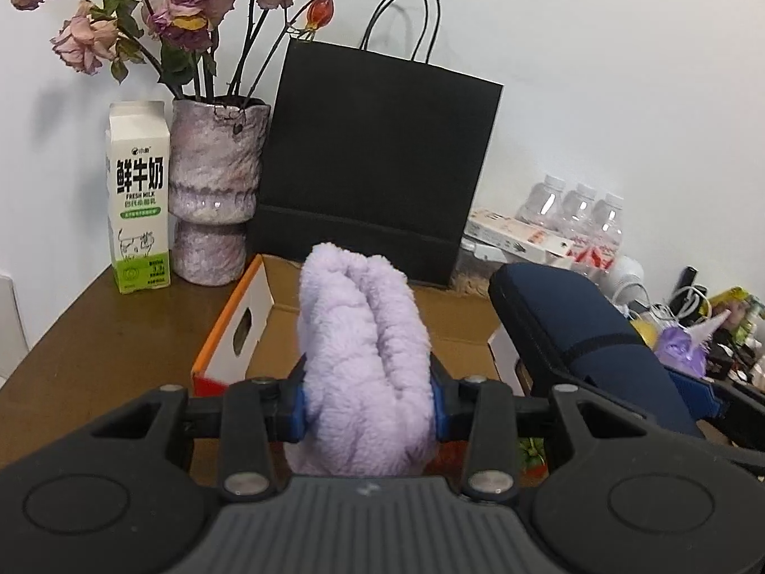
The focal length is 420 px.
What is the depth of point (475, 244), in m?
0.53
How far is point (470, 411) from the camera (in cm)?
9.8
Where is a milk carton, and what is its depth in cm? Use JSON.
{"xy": [137, 137], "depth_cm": 40.7}
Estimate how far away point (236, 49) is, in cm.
51.0
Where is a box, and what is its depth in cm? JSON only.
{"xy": [252, 339], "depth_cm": 43.3}
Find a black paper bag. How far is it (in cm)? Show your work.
Position in the image: (377, 144)
Edges: (268, 140), (475, 187)
Apparent size = sqrt((475 - 268)^2 + (187 - 140)^2) = 212 px
Actual size: about 25.1 cm
Distance = focal length * actual size / apparent size = 420 * 25.1 / 212 = 49.7 cm
